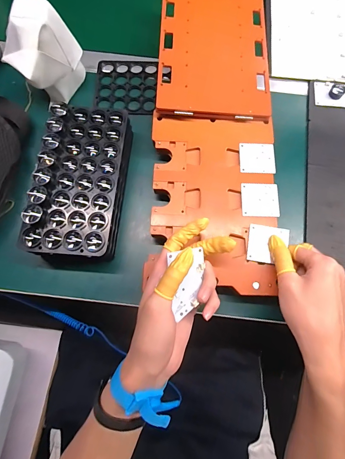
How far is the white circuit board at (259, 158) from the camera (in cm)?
39.2
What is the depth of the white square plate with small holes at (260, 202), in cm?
37.1
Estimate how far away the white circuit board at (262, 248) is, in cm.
35.0
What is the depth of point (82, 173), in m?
0.340
